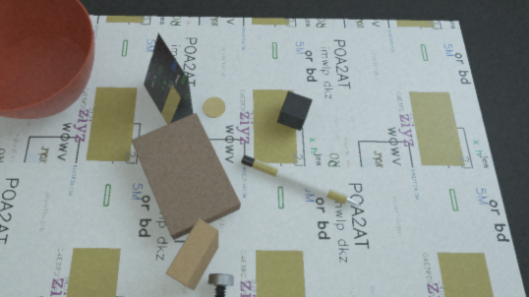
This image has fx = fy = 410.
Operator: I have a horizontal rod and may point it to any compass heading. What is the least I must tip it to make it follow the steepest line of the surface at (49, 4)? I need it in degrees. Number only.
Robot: 72
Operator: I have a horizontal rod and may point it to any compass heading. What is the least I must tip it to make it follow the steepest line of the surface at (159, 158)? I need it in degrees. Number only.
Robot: 0
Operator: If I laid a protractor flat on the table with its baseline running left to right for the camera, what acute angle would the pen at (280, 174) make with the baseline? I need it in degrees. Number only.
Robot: 21
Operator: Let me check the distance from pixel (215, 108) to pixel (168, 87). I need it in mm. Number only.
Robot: 59
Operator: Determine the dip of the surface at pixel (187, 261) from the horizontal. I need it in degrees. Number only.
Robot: 0
